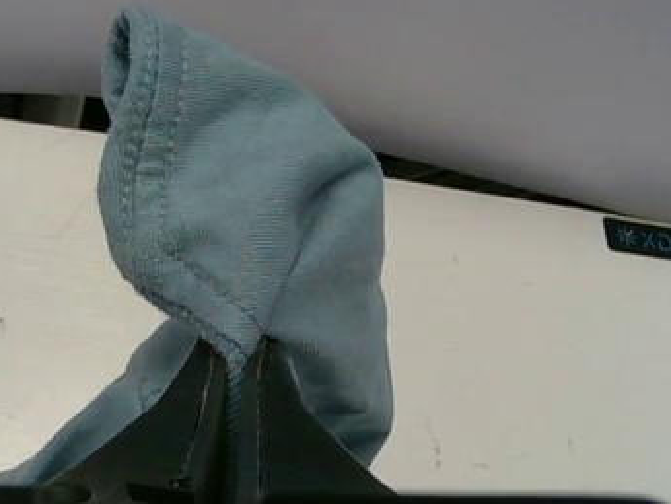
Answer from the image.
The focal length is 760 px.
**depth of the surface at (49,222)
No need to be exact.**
55 centimetres

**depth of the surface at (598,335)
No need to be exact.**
63 centimetres

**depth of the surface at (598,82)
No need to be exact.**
57 centimetres

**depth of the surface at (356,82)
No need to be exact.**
58 centimetres

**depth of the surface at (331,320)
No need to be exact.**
15 centimetres

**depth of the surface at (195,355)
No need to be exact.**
13 centimetres

